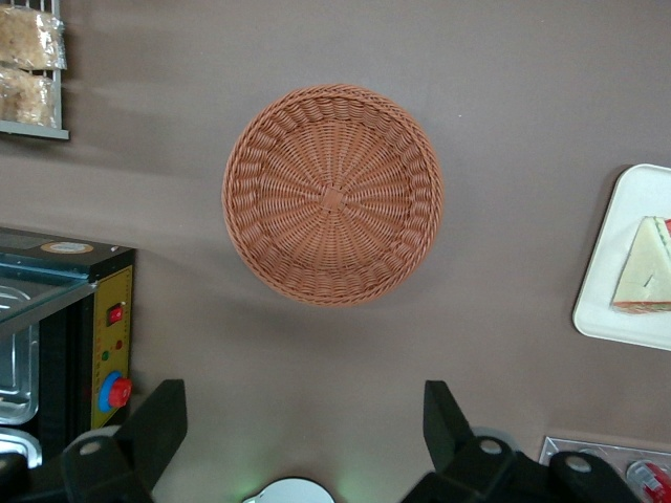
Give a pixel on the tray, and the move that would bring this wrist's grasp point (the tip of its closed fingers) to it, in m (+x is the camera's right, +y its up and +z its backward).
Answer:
(605,306), offset (0.421, -0.023, -0.454)

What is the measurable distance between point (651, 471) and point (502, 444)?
2.596 feet

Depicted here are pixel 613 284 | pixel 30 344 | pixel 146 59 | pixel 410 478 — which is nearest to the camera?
pixel 30 344

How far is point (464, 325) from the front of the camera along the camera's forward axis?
63.1 centimetres

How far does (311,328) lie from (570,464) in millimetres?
551

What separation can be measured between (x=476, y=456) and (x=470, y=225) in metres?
0.531

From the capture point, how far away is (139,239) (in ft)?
1.986

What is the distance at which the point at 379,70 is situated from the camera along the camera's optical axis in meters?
0.552

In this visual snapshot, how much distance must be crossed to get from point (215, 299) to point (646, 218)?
650 mm

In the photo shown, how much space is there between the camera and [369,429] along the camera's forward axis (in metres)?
0.672

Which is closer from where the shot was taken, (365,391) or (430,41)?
(430,41)

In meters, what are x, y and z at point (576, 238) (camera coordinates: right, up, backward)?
(0.353, 0.028, -0.600)

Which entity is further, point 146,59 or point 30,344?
point 146,59

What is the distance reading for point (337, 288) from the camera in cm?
58.1

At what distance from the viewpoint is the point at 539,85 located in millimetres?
554

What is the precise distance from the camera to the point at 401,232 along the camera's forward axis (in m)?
0.582

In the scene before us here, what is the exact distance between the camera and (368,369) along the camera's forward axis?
0.649 m

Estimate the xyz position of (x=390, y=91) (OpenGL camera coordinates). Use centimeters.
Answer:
(7.2, 22.7, -55.8)
